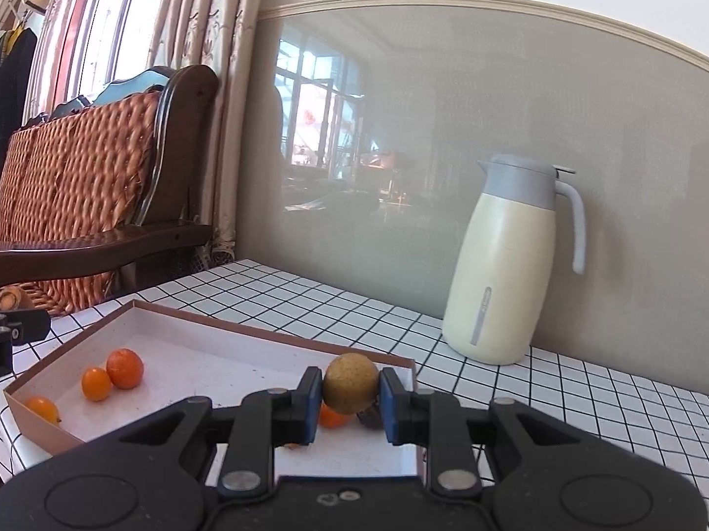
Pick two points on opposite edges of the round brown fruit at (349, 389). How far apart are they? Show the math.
True size ≈ 2.5 cm
Opposite edges: (347, 415), (354, 352)
Size in pixels = √((354 - 347)² + (415 - 352)²) = 63 px
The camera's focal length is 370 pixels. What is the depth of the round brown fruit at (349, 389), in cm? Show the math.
Depth = focal length · true size / size in pixels = 370 · 2.5 / 63 = 14.7 cm
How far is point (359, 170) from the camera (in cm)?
62.7
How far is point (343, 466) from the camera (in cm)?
27.0
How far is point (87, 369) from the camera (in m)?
0.271
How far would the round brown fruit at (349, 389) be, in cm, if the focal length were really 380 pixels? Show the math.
Depth = focal length · true size / size in pixels = 380 · 2.5 / 63 = 15.1 cm
